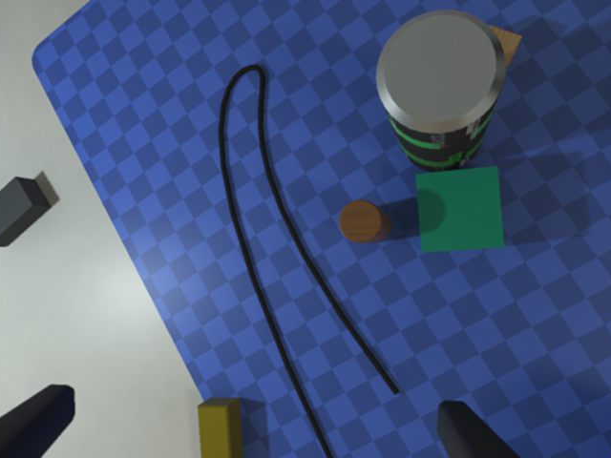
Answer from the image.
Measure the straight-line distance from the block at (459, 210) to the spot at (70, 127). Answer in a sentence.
The block at (459, 210) and the spot at (70, 127) are 31.7 cm apart.
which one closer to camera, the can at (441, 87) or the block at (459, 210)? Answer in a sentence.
Looking at the can at (441, 87) and the block at (459, 210), the camera sits closer to the can.
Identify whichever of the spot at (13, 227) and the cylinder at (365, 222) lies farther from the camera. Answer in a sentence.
In this photo, of the spot at (13, 227) and the cylinder at (365, 222), the more distant one is the spot at (13, 227).
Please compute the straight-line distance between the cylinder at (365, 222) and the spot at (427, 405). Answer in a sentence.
The Euclidean distance from the cylinder at (365, 222) to the spot at (427, 405) measures 13.8 cm.
